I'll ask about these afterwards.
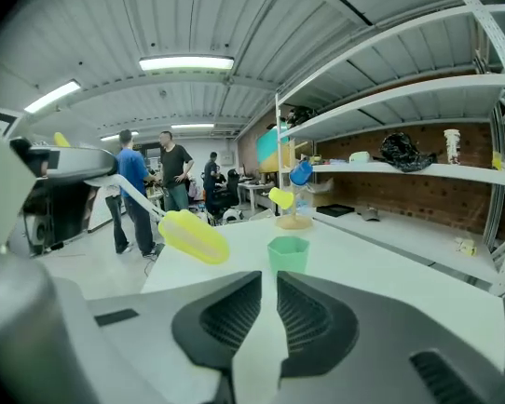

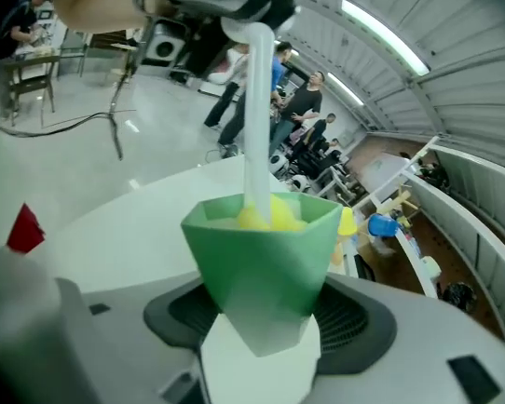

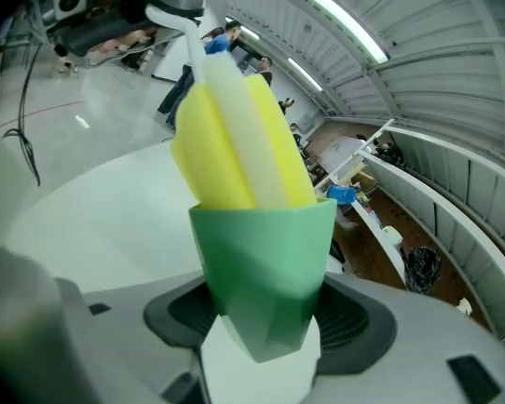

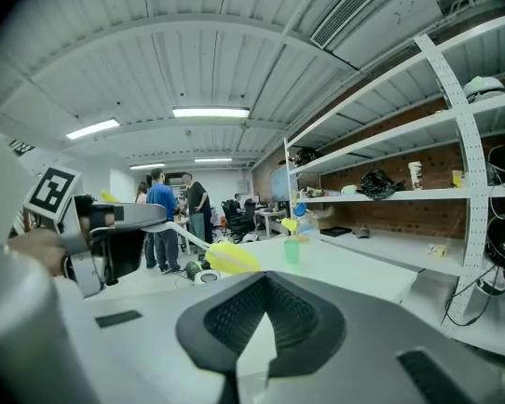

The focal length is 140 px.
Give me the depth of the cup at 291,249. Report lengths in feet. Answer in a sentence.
The cup at 291,249 sits about 1.8 ft away.

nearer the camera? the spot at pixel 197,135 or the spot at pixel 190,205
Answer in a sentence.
The spot at pixel 190,205 is closer.

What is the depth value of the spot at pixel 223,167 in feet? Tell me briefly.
Somewhere near 19.1 ft.

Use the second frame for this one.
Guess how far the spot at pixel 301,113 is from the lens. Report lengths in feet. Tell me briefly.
Close to 6.8 ft.

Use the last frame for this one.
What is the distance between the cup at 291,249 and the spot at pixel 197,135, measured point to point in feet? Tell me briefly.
Somewhere around 12.8 ft.

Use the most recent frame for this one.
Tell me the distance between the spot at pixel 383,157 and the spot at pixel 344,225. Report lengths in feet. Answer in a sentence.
My estimate is 3.5 ft.

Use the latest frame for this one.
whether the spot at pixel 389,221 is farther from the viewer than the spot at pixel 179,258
No.

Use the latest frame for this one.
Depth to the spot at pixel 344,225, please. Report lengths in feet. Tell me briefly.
5.8 ft or so.

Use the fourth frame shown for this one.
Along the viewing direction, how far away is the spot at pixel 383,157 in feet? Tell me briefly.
3.7 ft from the camera.

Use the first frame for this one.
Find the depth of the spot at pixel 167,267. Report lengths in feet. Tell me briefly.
1.1 ft from the camera.

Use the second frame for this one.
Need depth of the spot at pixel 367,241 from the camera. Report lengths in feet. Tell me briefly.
3.3 ft from the camera.

